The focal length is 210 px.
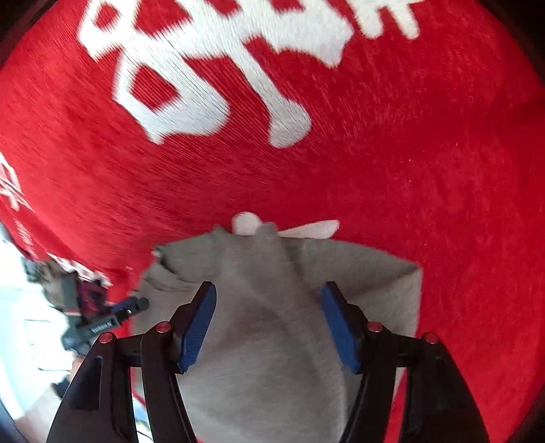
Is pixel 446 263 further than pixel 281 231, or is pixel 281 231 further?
pixel 281 231

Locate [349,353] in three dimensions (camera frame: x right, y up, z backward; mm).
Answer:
(33, -51, -72)

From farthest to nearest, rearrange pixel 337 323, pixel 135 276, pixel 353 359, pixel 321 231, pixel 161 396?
pixel 135 276 > pixel 321 231 > pixel 337 323 > pixel 353 359 > pixel 161 396

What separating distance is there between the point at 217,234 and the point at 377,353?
0.207 m

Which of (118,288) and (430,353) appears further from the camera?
(118,288)

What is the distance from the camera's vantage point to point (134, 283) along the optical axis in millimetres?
462

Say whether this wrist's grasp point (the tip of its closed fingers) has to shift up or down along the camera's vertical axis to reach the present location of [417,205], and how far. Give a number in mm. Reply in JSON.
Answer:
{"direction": "up", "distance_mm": 54}

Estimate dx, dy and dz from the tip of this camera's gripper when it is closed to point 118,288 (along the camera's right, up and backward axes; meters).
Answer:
(-0.516, -0.159, -0.434)

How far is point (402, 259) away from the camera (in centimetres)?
12.2

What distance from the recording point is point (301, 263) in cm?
17.1

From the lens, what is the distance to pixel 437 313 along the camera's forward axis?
99mm

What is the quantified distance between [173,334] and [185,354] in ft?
0.034

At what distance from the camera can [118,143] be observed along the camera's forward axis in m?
0.124

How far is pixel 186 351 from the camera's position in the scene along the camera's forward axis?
70 mm

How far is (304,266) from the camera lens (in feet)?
0.554

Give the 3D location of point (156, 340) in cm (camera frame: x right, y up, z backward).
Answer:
(-4.5, -4.4, -6.7)

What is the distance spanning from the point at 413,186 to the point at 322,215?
0.256 feet

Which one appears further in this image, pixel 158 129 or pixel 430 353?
pixel 158 129

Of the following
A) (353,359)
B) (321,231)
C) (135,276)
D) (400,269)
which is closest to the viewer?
(353,359)

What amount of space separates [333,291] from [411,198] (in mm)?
91

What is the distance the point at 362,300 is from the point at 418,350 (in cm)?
6.4

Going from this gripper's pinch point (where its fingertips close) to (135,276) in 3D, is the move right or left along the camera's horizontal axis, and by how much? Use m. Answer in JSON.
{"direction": "left", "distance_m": 0.344}

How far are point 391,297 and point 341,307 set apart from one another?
48 millimetres

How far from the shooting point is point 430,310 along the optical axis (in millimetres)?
102

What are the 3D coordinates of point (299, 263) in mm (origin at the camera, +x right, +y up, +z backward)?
(24, -27, -172)

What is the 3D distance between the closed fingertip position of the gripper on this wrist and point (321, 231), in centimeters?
6.6

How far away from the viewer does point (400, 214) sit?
0.130 metres
